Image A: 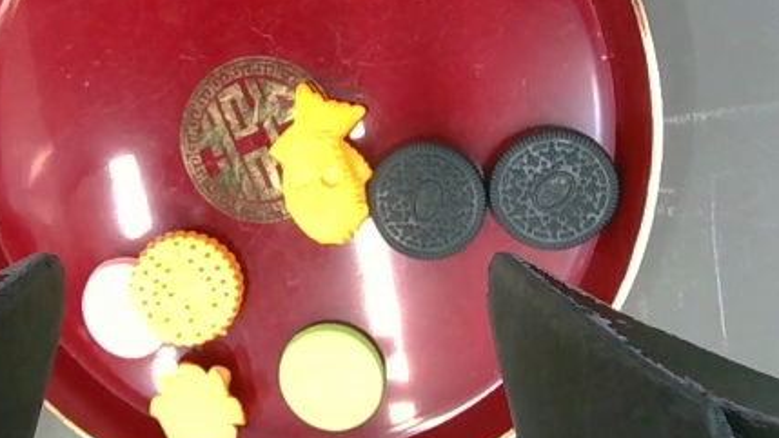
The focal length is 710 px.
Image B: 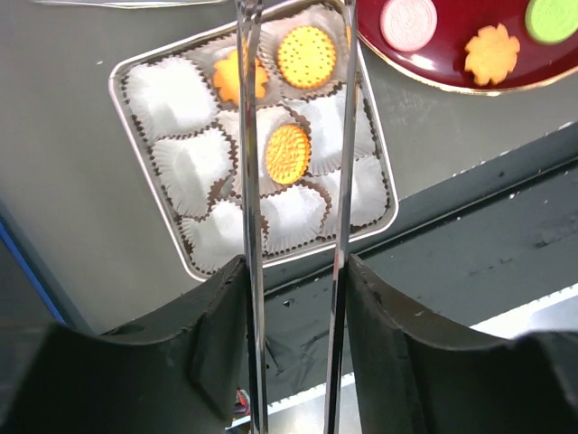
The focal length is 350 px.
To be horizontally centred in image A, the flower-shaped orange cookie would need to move right.
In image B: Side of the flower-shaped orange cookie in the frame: right.
